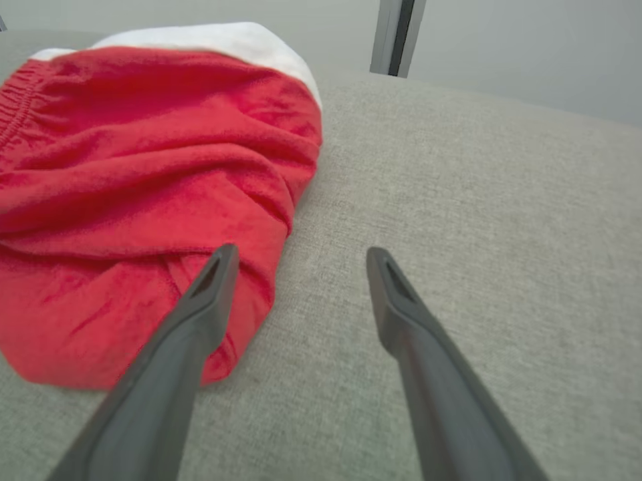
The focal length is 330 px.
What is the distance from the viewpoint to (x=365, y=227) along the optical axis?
16.3cm

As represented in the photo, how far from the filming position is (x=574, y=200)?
191mm

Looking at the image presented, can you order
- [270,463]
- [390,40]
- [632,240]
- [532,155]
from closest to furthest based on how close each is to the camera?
1. [270,463]
2. [632,240]
3. [532,155]
4. [390,40]

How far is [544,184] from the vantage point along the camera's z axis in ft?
0.651

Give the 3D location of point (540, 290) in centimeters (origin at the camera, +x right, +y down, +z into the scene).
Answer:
(9.5, 2.2, 14.6)

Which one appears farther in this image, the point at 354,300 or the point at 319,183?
the point at 319,183

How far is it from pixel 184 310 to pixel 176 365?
1.5 cm

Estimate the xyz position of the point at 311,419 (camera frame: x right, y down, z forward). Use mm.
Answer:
(-3, 59, 108)

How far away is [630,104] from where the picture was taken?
519 mm

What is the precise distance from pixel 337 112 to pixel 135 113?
14.6cm

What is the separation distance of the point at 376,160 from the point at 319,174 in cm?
3.9

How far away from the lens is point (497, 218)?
6.84 inches

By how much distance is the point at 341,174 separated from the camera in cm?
19.2

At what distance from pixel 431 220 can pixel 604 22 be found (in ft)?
1.808

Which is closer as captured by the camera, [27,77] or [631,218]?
[27,77]

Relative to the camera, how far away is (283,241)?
0.451 ft

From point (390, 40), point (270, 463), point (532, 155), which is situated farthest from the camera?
point (390, 40)

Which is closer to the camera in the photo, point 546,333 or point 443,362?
point 443,362

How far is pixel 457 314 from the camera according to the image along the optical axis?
5.32 inches

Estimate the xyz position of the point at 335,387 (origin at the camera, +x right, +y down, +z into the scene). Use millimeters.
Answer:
(5, 51, 115)

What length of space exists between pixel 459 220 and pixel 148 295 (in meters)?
0.147

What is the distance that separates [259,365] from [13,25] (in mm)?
1187

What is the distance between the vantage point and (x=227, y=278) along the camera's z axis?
0.088 metres
